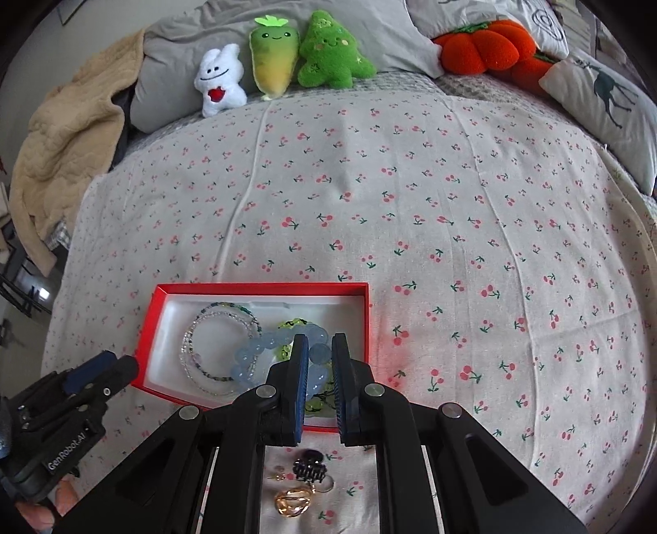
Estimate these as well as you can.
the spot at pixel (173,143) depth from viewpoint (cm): 36.6
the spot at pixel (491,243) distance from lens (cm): 20.7
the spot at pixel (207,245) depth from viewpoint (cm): 27.1
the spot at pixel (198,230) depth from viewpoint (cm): 28.6
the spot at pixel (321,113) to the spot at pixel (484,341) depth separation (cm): 14.7
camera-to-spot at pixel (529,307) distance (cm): 16.9
